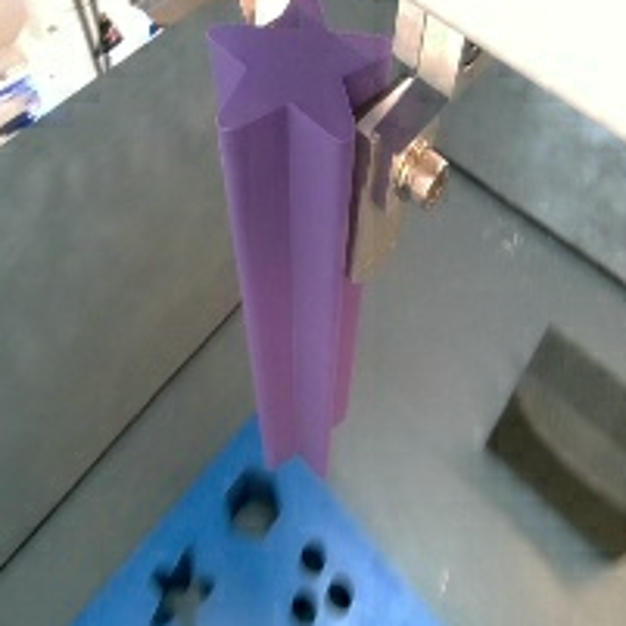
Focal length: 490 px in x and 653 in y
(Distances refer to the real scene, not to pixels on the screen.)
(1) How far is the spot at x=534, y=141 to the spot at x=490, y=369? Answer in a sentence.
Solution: The distance of the spot at x=534, y=141 from the spot at x=490, y=369 is about 22.2 cm.
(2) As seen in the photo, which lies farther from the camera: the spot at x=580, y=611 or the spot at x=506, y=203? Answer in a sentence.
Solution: Between the spot at x=506, y=203 and the spot at x=580, y=611, the one that lies farther from the camera is the spot at x=506, y=203.
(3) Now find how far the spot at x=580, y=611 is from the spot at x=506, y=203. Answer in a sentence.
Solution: The actual distance between the spot at x=506, y=203 and the spot at x=580, y=611 is close to 34.2 cm.
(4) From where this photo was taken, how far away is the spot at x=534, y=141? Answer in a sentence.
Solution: The z-distance from the camera to the spot at x=534, y=141 is 57.3 cm.
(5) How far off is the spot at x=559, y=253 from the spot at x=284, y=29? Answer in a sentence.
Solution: The spot at x=284, y=29 and the spot at x=559, y=253 are 52.6 cm apart.
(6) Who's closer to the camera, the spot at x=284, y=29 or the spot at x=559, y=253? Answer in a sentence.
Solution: From the camera's viewpoint, the closer of the spot at x=284, y=29 and the spot at x=559, y=253 is the spot at x=284, y=29.
